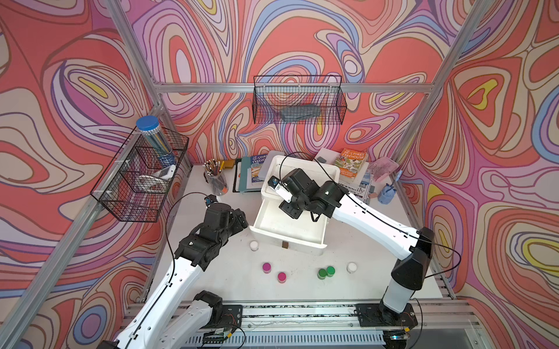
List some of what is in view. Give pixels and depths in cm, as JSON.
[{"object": "magenta paint can", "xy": [281, 277], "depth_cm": 80.9}, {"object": "white object in basket", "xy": [164, 173], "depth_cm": 73.8}, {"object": "blue lid pencil tube", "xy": [149, 125], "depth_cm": 70.2}]
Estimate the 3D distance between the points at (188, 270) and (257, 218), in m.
0.31
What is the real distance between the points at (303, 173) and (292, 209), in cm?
15.5
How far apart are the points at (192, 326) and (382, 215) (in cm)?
55.8
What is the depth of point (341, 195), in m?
0.52
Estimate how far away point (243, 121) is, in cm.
105.3
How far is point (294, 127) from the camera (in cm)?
109.8
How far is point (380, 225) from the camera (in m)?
0.47
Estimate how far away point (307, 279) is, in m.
0.83
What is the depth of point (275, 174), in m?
0.86
